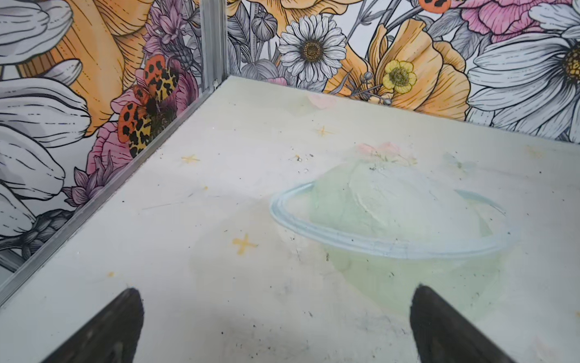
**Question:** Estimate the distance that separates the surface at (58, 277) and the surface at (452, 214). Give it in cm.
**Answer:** About 39 centimetres

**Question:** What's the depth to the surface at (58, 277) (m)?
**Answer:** About 0.23 metres

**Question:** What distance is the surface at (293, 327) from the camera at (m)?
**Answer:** About 0.22 metres

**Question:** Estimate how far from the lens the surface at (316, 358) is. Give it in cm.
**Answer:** About 21 centimetres

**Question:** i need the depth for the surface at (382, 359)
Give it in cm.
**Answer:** About 22 centimetres

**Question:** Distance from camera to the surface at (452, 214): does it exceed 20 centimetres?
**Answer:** Yes

